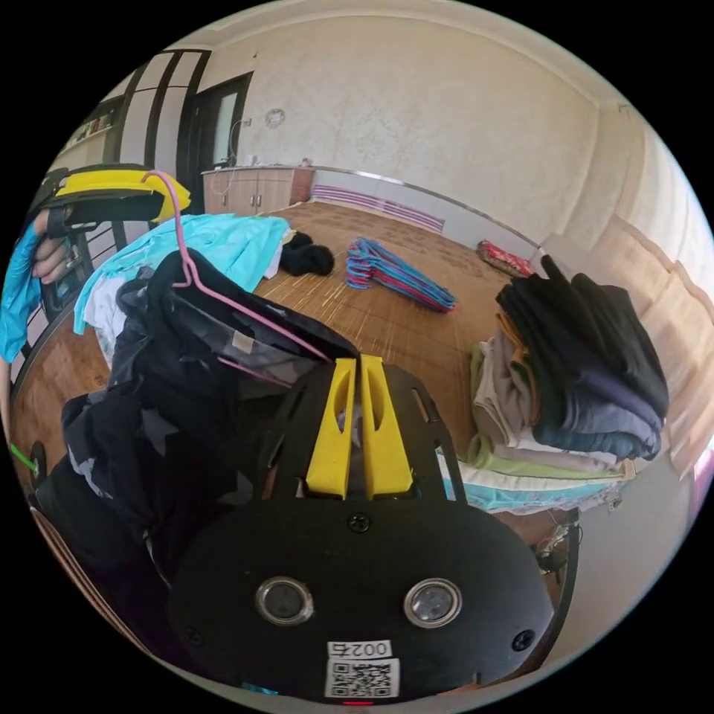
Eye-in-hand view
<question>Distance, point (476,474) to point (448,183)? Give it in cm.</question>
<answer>251.5</answer>
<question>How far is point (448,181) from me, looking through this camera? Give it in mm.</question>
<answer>1584</answer>
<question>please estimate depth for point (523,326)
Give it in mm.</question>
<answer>309</answer>
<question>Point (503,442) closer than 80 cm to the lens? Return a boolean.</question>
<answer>True</answer>
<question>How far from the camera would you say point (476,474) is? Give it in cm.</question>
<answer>33.7</answer>
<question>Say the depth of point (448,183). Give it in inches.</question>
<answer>62.9</answer>
